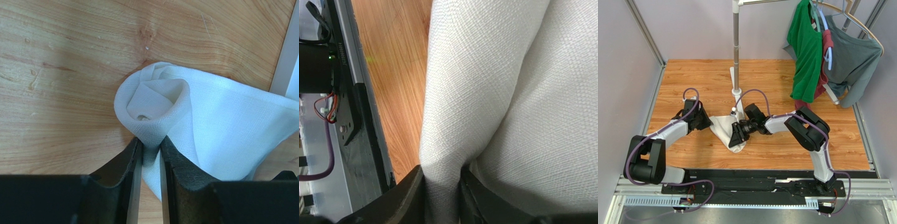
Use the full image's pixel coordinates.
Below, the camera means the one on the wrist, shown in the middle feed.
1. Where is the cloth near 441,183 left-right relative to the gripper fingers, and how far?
0.1 centimetres to the left.
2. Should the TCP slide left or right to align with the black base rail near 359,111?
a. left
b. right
a
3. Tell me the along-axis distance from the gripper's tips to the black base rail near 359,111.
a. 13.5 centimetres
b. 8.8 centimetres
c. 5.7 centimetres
a
